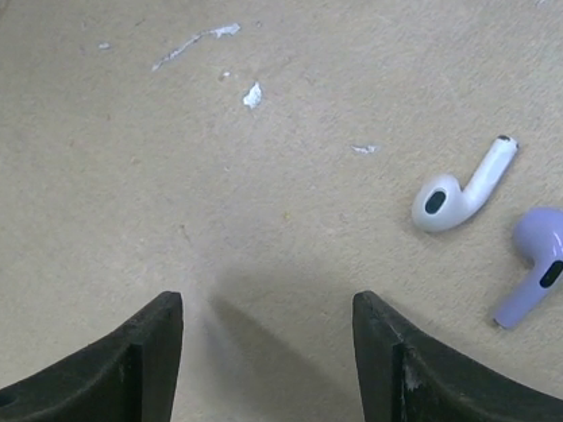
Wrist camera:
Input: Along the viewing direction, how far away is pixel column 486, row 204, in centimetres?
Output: 14.4 centimetres
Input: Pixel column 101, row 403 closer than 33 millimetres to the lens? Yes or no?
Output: no
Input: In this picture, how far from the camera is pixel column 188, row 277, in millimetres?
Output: 165 millimetres
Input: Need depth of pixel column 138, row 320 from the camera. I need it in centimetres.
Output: 11.8 centimetres
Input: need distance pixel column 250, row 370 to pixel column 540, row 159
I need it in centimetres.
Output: 10.1 centimetres
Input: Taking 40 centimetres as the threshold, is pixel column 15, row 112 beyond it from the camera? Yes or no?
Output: no
